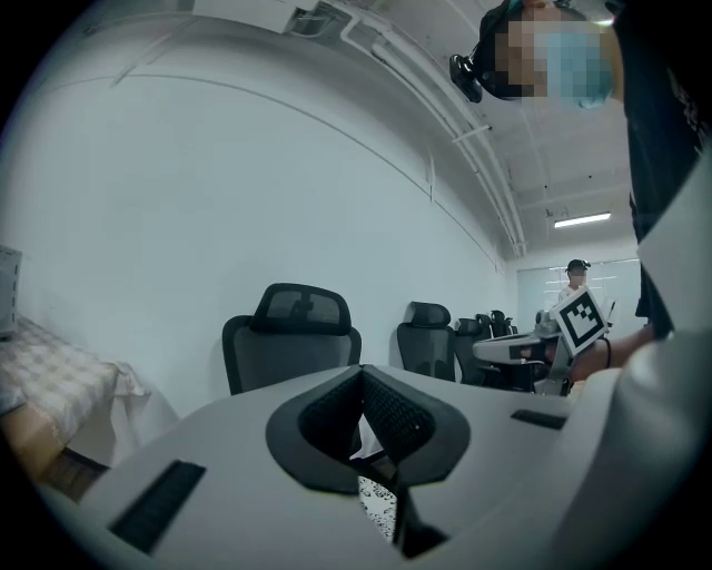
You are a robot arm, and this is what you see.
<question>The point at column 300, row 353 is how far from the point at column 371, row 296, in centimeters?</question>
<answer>about 46.6 cm</answer>
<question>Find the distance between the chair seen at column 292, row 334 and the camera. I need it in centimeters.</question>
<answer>about 56.1 cm</answer>
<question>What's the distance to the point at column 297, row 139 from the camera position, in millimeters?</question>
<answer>about 691 mm</answer>
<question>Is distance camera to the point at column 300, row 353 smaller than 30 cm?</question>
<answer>no</answer>
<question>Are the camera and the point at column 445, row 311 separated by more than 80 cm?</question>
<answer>yes</answer>
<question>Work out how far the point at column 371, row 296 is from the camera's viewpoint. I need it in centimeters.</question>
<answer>about 88.9 cm</answer>
